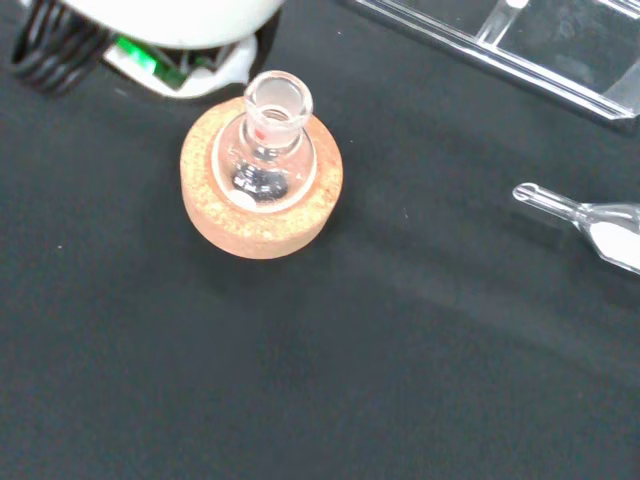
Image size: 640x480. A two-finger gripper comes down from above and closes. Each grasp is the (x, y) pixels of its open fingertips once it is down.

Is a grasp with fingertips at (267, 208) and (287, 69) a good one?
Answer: Yes

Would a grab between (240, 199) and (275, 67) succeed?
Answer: Yes

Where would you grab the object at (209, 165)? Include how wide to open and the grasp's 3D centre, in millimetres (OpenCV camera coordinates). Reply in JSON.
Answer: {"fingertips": [[188, 105], [350, 142]], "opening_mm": 72, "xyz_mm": [-22, -51, 267]}

